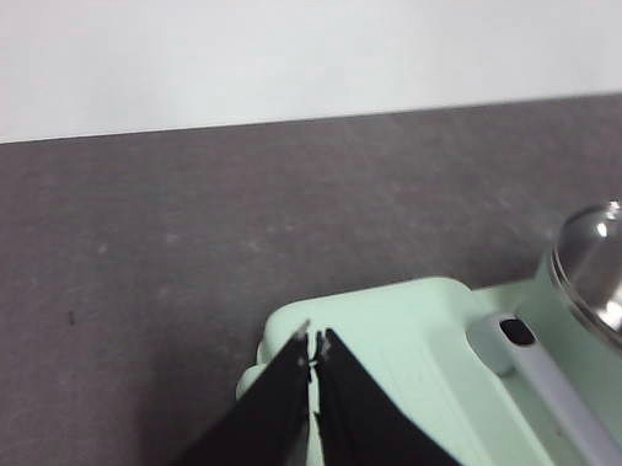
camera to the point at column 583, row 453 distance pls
About 299 millimeters.
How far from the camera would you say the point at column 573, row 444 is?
About 304 millimeters.
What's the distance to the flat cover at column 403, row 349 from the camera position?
About 377 millimeters.
